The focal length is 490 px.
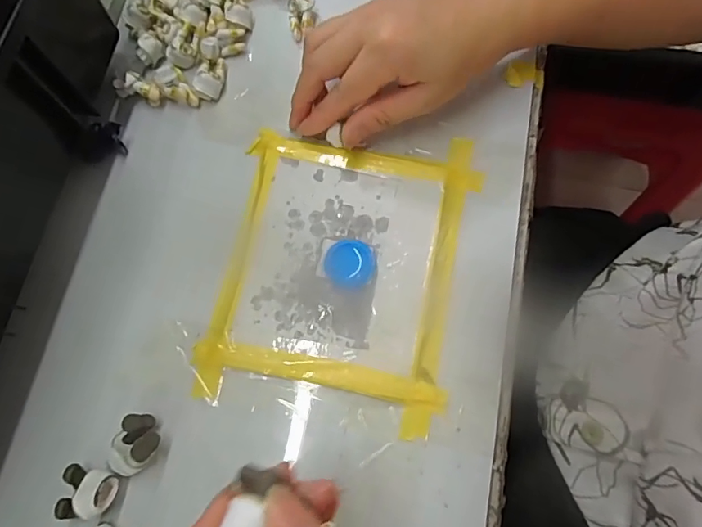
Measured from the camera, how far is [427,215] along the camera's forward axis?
29.9 centimetres

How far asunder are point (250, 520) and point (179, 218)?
0.211m

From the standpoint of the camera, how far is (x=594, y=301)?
13.54 inches

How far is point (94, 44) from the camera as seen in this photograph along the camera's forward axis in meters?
0.334

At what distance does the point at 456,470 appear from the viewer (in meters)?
0.258

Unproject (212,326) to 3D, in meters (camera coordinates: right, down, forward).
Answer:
(-0.082, 0.037, 0.287)

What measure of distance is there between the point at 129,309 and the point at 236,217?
0.282ft

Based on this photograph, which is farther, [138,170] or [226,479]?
[138,170]

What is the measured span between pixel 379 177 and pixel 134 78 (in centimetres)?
17.6

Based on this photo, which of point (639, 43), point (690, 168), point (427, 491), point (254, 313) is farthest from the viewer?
point (690, 168)

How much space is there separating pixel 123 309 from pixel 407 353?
174mm

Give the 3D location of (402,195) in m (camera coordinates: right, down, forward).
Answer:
(0.032, -0.042, 0.304)

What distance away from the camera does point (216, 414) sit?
0.897 feet

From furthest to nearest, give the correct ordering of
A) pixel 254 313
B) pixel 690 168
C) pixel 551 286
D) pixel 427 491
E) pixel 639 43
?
1. pixel 690 168
2. pixel 551 286
3. pixel 639 43
4. pixel 254 313
5. pixel 427 491

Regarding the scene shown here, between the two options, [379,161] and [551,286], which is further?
[551,286]

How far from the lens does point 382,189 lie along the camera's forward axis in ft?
1.003

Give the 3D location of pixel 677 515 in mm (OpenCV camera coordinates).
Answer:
(143, 110, 213)

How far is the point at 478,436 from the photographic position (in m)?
0.262

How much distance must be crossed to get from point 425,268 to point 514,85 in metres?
0.142

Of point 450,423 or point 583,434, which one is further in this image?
point 583,434

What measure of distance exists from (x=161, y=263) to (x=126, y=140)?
94 mm

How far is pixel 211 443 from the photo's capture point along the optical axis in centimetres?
26.8

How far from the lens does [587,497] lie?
294 millimetres
